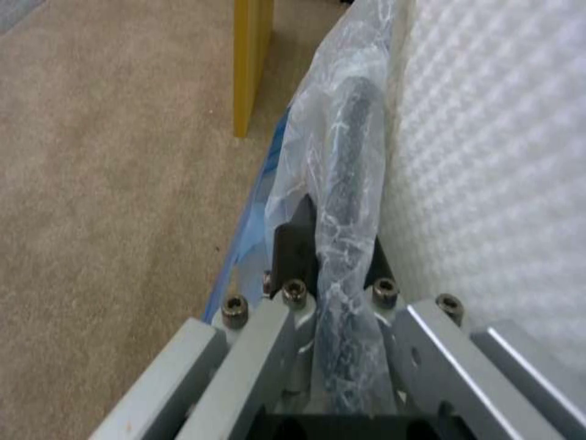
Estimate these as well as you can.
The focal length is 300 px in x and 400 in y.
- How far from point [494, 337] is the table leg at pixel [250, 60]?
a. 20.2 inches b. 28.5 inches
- a.
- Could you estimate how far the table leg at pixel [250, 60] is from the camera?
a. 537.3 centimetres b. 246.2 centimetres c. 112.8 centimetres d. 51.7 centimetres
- d.
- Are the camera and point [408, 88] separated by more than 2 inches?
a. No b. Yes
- b.
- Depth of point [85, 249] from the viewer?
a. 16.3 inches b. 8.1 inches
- a.
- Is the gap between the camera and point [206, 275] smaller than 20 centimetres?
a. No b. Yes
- a.
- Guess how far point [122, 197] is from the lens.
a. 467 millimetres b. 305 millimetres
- a.
